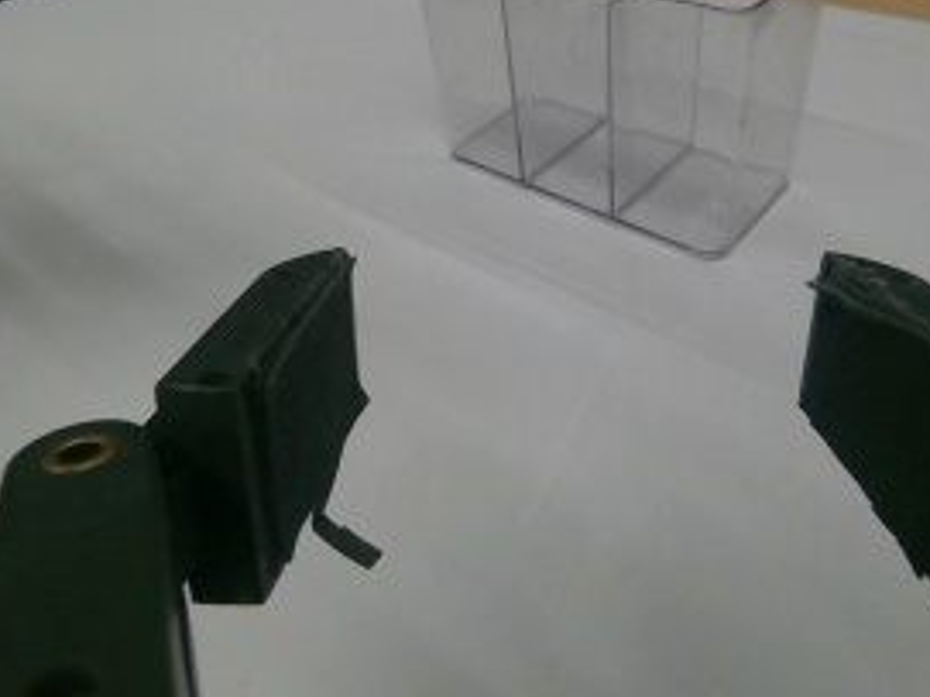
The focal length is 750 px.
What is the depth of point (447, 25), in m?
0.267
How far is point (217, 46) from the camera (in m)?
0.416
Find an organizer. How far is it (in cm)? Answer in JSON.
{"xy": [667, 139], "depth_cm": 23.1}
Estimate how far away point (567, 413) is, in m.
0.213
